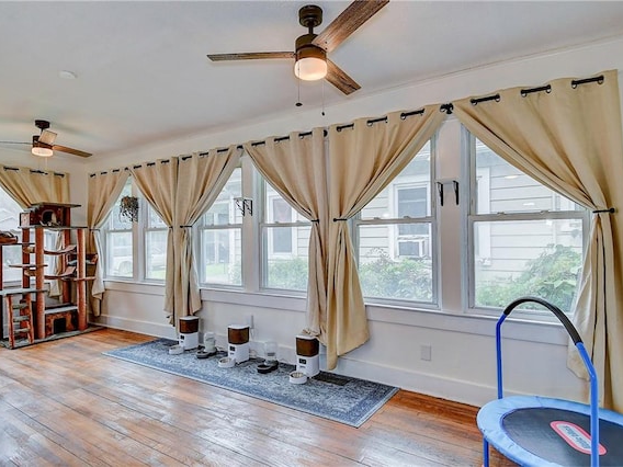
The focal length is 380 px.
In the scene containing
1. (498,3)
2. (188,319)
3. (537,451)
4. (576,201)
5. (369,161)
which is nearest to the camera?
(537,451)

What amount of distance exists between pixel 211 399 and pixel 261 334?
3.84 feet

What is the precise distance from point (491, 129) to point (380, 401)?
233 cm

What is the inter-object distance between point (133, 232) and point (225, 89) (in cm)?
315

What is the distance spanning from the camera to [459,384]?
311cm

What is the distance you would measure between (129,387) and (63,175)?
13.3ft

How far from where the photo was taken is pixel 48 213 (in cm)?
518

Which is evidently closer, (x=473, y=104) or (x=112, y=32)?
(x=112, y=32)

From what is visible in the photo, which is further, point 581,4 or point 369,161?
point 369,161

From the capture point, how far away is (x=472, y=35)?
2.58 metres

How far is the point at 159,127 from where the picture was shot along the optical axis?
4.47 metres

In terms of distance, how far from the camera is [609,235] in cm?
252

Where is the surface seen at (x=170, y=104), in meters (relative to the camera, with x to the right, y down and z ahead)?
(-1.40, -1.28, 3.73)

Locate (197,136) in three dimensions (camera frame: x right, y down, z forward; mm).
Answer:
(-1451, -1238, 4806)

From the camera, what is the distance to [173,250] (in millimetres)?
4846

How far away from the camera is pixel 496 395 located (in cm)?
296

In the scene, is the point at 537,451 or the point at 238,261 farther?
the point at 238,261

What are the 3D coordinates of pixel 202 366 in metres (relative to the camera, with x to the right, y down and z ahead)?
(-1.15, 1.40, 3.96)

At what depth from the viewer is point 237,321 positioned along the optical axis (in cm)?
449

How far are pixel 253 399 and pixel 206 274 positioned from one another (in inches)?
83.3

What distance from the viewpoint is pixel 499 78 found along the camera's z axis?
2.98 m

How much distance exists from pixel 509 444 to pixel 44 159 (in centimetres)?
651

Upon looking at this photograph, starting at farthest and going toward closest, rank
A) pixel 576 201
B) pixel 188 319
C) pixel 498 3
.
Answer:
pixel 188 319, pixel 576 201, pixel 498 3
